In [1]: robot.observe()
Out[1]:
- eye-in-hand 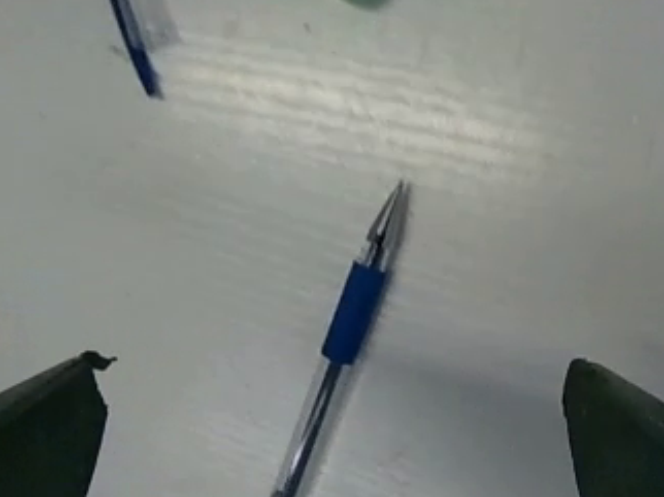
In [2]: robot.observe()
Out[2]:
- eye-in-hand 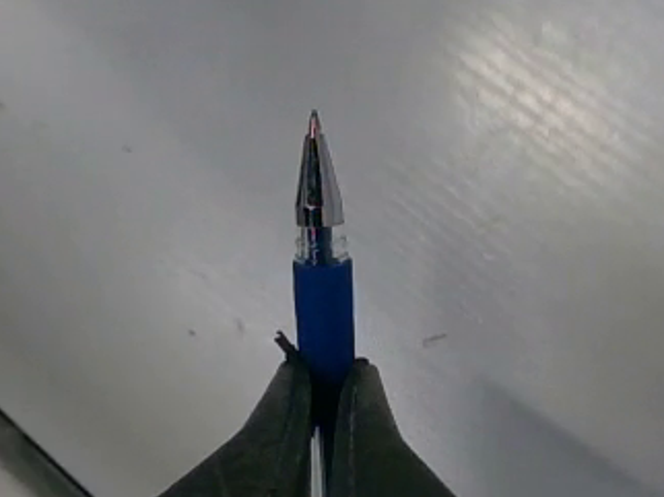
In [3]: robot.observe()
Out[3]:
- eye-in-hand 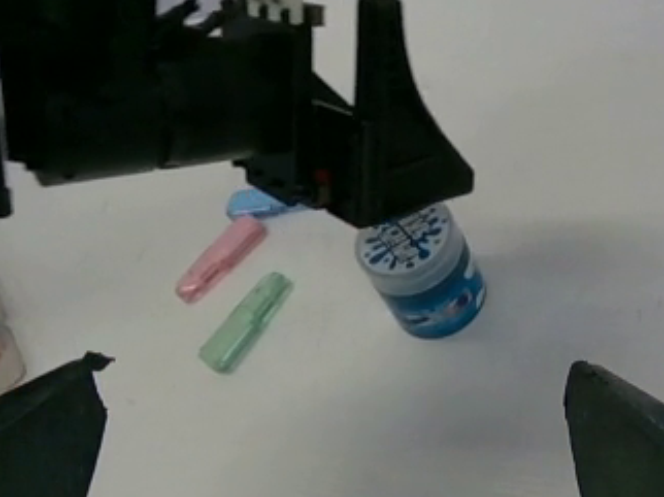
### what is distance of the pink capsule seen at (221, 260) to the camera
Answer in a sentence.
From the lens, the pink capsule seen at (221, 260) is about 63.3 centimetres away.

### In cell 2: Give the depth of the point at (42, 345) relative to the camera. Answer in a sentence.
The distance between the lens and the point at (42, 345) is 26.4 centimetres.

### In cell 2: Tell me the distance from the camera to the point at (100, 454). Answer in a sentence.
The point at (100, 454) appears at a camera distance of 25.6 centimetres.

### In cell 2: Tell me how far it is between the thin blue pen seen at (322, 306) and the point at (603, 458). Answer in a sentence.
distance from the thin blue pen seen at (322, 306) to the point at (603, 458) is roughly 10.7 centimetres

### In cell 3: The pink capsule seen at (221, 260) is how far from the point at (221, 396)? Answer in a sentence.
From the point at (221, 396) to the pink capsule seen at (221, 260) it is 11.7 centimetres.

